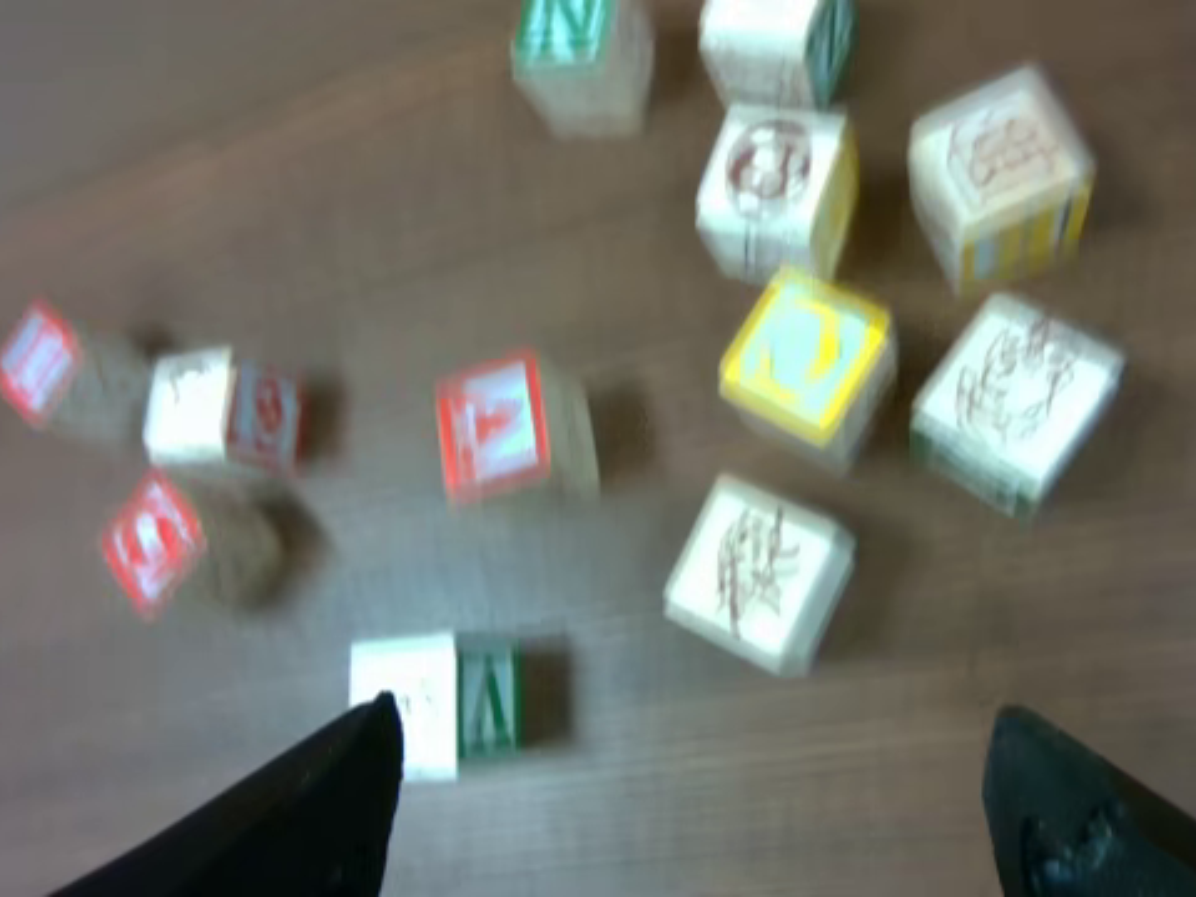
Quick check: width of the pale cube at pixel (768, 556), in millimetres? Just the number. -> 35
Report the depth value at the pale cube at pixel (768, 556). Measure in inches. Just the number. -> 6.8
